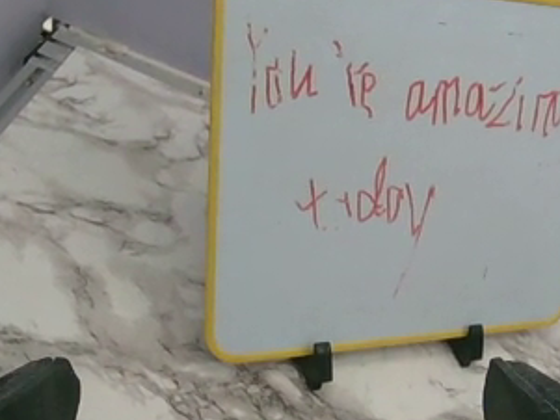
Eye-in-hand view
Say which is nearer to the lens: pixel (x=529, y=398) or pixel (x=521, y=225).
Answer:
pixel (x=529, y=398)
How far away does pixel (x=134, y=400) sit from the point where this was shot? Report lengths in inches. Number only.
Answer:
20.4
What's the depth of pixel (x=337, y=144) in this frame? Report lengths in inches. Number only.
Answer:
21.1
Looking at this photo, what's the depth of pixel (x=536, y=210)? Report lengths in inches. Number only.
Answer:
24.4
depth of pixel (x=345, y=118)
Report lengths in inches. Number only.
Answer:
21.0
